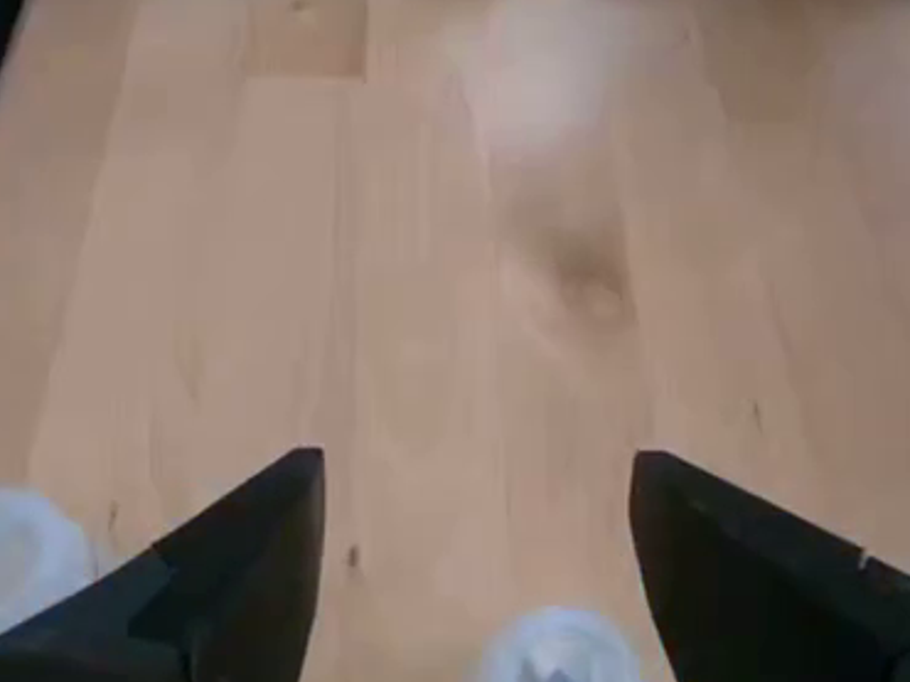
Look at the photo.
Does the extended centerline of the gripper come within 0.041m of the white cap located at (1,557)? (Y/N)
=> N
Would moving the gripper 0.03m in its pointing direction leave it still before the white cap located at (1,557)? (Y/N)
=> Y
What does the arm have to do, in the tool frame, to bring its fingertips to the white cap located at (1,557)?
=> 0.093m left, 0.036m down, 0.042m forward
